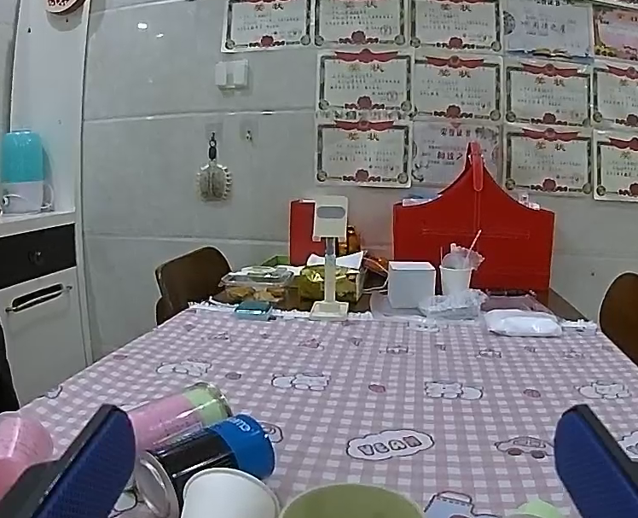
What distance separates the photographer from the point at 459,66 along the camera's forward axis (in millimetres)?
1423

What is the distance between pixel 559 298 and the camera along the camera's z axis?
1.19 metres

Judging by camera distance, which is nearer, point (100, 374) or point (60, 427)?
point (60, 427)

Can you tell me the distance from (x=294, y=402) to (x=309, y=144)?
103.3 cm

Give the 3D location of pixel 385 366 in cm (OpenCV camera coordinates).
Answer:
(9.9, 16.1, 77.7)

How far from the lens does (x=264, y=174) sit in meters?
1.58

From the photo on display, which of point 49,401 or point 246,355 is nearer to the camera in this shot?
point 49,401

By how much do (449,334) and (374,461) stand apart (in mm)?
473

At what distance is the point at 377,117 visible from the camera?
58.74 inches

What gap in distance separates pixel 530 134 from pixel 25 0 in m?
1.87

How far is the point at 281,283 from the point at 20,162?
3.537 feet

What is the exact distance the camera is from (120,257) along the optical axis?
67.74 inches

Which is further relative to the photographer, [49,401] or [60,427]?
[49,401]

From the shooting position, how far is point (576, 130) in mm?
1382

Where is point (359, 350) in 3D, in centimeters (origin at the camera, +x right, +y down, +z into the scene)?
(6.6, 14.9, 85.4)

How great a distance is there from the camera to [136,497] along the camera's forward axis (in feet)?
1.40

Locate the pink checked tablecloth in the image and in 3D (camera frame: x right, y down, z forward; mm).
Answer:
(431, 387), at (153, 177, 697)

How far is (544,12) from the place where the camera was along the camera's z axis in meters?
1.34
